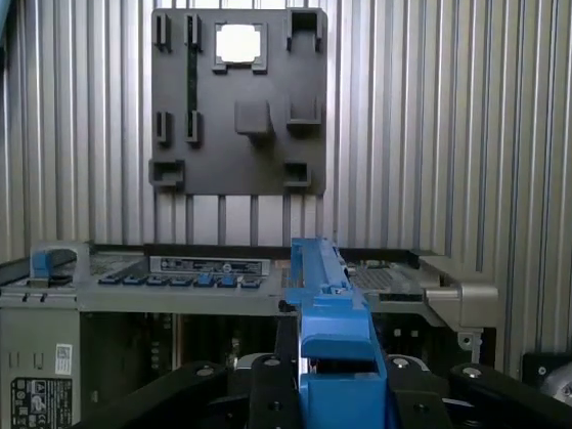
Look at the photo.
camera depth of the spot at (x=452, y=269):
14.5 inches
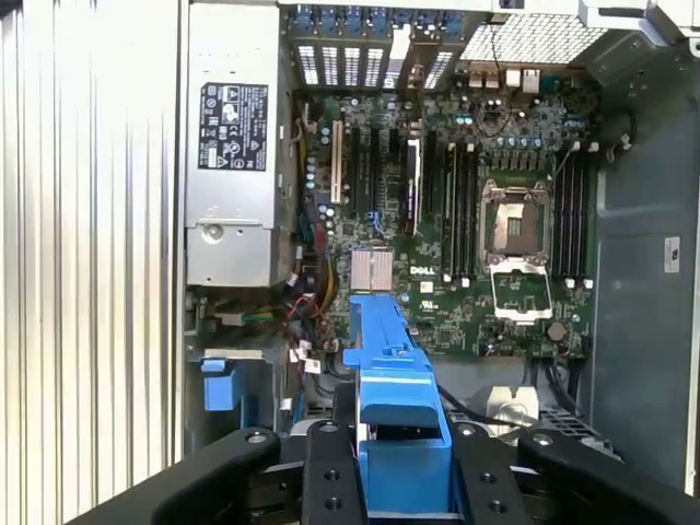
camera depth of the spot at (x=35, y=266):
19.6 inches
